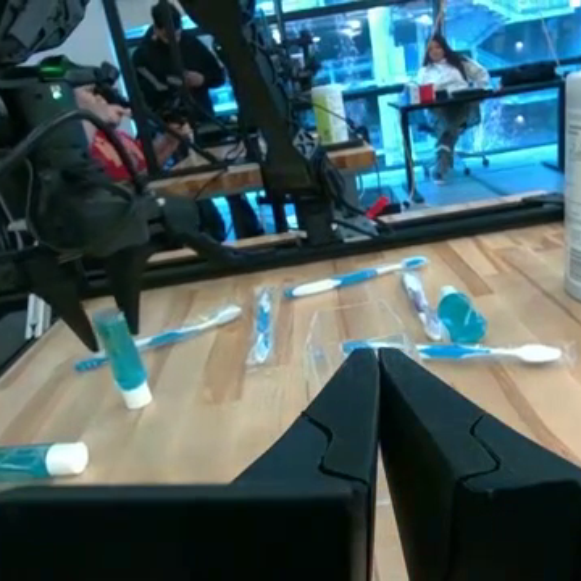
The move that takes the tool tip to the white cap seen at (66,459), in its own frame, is 0.205 m left, 0.195 m down and 0.214 m forward.
